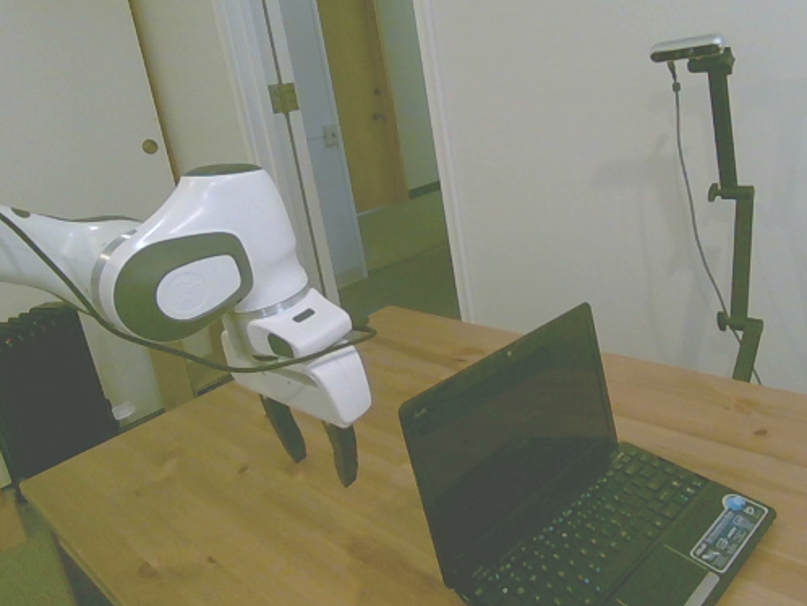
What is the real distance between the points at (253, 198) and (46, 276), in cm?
18.5
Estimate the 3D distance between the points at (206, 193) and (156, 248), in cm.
6.7
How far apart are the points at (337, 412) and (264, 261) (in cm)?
15.5
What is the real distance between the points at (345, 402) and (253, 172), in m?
0.228
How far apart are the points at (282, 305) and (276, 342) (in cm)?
3.5
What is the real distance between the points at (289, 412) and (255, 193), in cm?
27.3
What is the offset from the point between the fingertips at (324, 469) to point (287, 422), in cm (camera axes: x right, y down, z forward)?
-4.3, -5.0, 0.5
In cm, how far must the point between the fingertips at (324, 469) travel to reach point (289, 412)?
7.4
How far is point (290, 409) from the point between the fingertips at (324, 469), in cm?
7.6
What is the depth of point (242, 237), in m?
0.561
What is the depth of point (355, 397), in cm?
60.3
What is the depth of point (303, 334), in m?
0.581
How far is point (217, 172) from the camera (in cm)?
56.2
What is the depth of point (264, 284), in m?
0.589
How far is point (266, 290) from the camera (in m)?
0.591
